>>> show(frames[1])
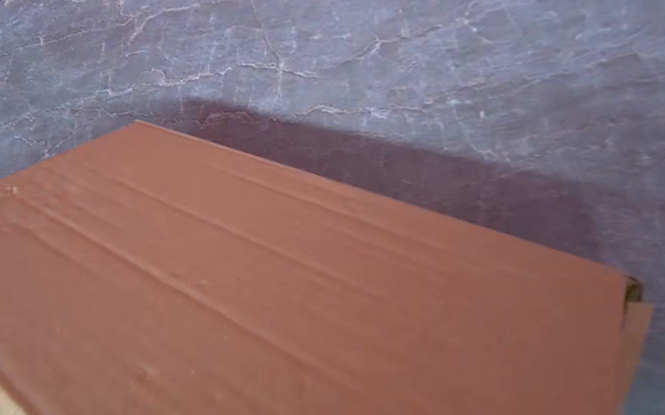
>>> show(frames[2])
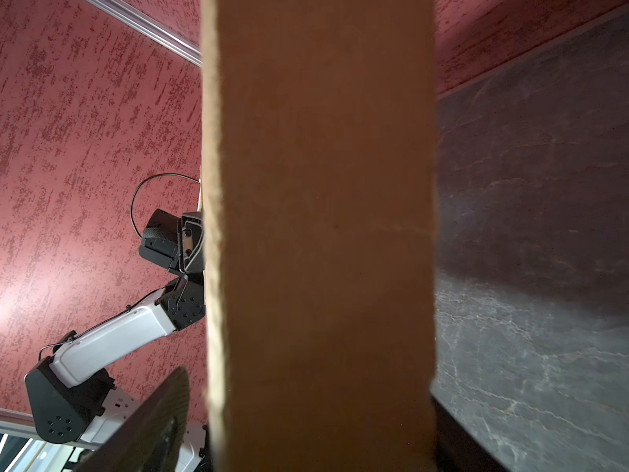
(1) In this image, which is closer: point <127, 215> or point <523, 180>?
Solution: point <523, 180>
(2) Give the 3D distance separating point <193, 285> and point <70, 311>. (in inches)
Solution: 21.6 inches
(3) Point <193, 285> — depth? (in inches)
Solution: 14.5 inches
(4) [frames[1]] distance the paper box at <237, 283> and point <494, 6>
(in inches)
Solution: 9.2 inches
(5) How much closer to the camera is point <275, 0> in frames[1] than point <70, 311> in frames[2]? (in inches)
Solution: 10.6 inches
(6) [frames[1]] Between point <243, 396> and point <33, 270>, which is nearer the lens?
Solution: point <243, 396>
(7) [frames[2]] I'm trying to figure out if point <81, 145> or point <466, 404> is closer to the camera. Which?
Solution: point <466, 404>
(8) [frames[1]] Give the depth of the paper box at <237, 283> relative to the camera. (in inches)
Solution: 6.8 inches
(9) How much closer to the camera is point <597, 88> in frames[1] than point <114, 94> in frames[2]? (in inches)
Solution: 13.8 inches
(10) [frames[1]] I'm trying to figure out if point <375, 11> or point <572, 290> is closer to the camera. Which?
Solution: point <572, 290>
